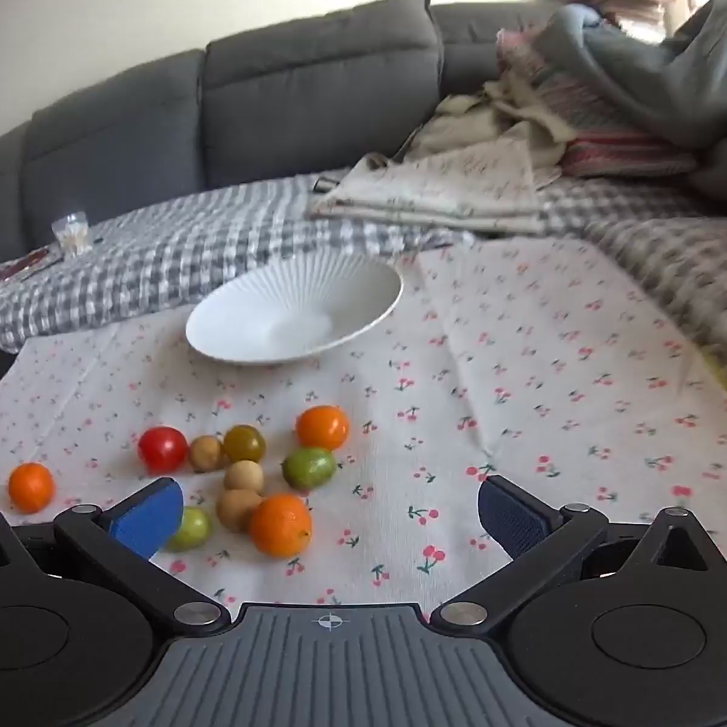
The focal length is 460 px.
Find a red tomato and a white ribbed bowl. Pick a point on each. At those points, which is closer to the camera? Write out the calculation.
Red tomato: at (163, 446), depth ≈ 31.9 cm
White ribbed bowl: at (292, 309), depth ≈ 49.0 cm
Depths: 31.9 < 49.0
Closer to the camera: red tomato
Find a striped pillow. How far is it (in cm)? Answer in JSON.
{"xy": [610, 146], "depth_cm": 52.3}
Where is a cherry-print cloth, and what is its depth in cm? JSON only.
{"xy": [518, 358], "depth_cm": 34.7}
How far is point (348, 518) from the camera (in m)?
0.264
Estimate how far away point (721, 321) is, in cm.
26.4
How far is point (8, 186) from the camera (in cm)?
102.4
